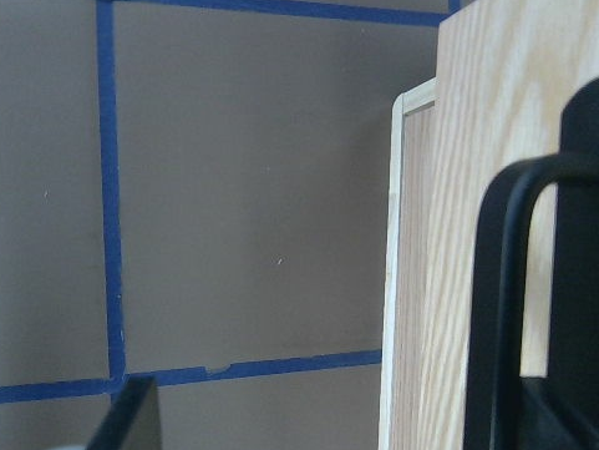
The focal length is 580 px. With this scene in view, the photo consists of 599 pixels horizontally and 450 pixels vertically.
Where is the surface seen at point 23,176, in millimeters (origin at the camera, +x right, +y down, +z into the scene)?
(-160, -28, 335)

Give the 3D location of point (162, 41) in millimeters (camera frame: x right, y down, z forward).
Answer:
(-83, -111, 359)

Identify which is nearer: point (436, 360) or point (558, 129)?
point (558, 129)

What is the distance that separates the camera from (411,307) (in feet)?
1.189

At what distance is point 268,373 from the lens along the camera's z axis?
1.234 feet

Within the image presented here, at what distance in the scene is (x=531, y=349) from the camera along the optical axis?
0.197 meters

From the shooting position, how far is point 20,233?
1.098 ft

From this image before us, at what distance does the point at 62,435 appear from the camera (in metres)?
0.340

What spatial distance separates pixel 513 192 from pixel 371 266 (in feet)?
0.865

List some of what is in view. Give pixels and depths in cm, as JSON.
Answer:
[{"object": "bar", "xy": [492, 393], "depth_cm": 13.5}]

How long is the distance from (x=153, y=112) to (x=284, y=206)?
0.327 feet

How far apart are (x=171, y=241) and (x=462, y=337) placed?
0.192 meters

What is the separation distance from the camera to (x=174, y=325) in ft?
1.180

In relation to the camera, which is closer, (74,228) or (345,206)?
(74,228)

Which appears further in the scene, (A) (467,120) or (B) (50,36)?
(B) (50,36)

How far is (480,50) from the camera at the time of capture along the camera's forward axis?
234 millimetres

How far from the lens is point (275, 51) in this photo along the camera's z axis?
14.92 inches
